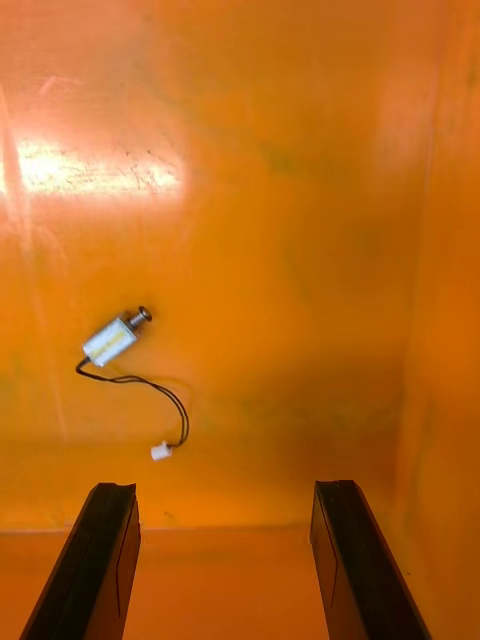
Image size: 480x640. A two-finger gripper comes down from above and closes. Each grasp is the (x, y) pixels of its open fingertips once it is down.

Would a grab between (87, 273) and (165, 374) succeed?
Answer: Yes

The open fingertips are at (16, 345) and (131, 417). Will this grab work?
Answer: No

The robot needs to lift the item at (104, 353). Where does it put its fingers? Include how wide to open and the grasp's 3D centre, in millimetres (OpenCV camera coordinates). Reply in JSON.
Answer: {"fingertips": [[91, 297], [150, 360]], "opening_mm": 34, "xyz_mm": [-44, 8, 158]}

